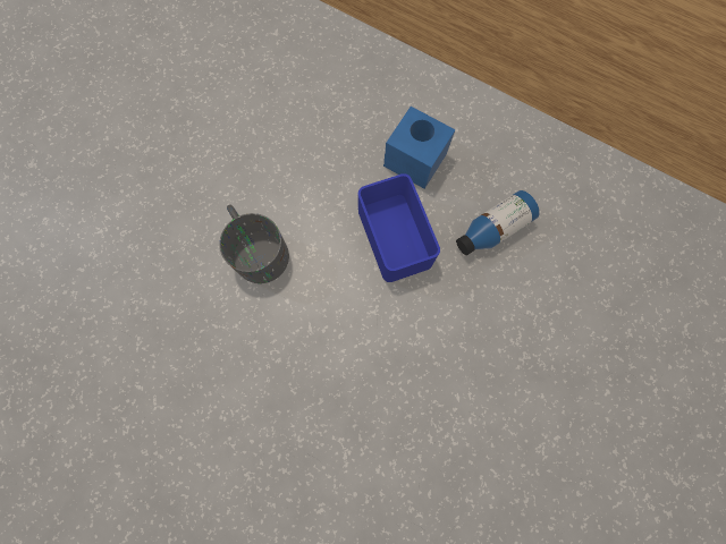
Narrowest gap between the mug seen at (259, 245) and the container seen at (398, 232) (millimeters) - 128 mm
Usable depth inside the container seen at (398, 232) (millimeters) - 67 mm
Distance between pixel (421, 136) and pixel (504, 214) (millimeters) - 192 mm
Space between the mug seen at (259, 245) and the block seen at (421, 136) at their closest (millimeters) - 212 mm
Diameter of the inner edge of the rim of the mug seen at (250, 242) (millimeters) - 86 mm
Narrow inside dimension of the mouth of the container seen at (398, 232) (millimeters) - 78 mm
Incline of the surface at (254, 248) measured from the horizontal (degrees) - 0°
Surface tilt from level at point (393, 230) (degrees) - 0°
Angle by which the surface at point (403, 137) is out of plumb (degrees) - 90°
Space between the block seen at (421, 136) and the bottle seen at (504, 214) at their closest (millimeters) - 97 mm
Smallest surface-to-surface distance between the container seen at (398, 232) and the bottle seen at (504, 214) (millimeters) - 42 mm
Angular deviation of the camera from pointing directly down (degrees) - 15°
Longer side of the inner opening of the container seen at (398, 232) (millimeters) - 133 mm
